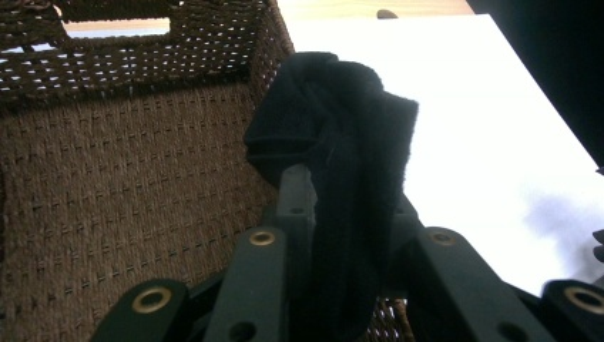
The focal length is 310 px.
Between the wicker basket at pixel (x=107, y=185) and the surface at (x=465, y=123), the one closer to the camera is the wicker basket at pixel (x=107, y=185).
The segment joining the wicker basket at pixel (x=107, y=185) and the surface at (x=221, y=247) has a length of 11.9cm.
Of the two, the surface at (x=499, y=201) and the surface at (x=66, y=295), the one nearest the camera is the surface at (x=66, y=295).
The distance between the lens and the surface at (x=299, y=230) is 8.0cm.
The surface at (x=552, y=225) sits 46.6cm from the camera.
